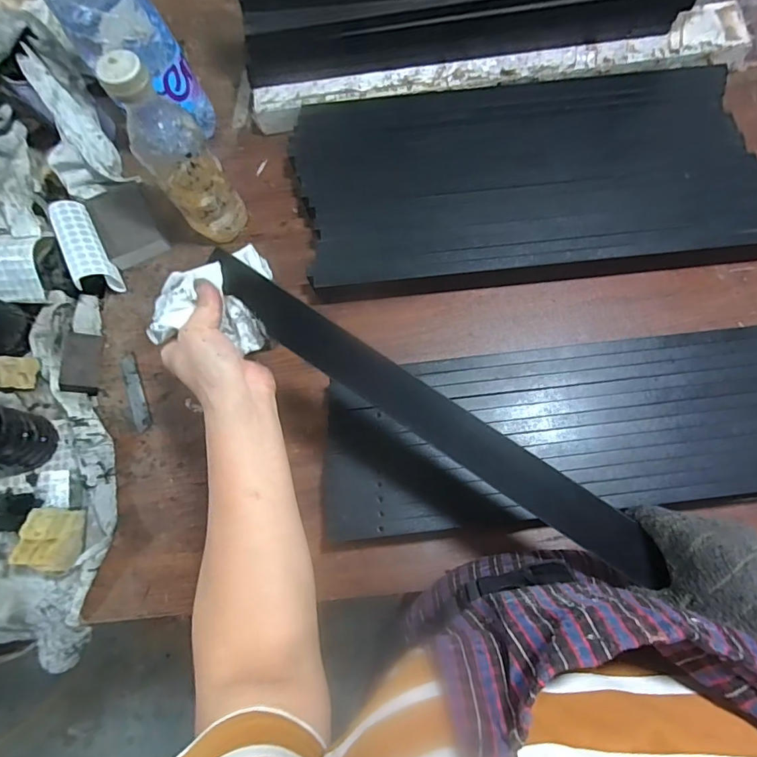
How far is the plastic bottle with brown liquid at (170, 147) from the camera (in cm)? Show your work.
Edge pixels: (107, 52), (234, 242)
Physical size ≈ 25.0 cm
Size in pixels = √((234 − 107)² + (242 − 52)²) = 229 px
Focal length ≈ 460 px
Distance = focal length × physical size / size in pixels = 460 × 25.0 / 229 = 50.2 cm
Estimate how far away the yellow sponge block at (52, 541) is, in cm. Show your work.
Edge pixels: (12, 548), (84, 548)
Physical size ≈ 8.0 cm
Size in pixels = 84 − 12 = 72 px
Distance = focal length × physical size / size in pixels = 460 × 8.0 / 72 = 51.1 cm
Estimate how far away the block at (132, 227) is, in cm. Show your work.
Edge pixels: (108, 188), (145, 263)
Physical size ≈ 10.6 cm
Size in pixels = √((145 − 108)² + (263 − 188)²) = 84 px
Distance = focal length × physical size / size in pixels = 460 × 10.6 / 84 = 58.0 cm
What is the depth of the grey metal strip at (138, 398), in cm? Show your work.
Edge pixels: (126, 355), (145, 432)
Physical size ≈ 9.5 cm
Size in pixels = √((145 − 126)² + (432 − 355)²) = 79 px
Distance = focal length × physical size / size in pixels = 460 × 9.5 / 79 = 55.3 cm
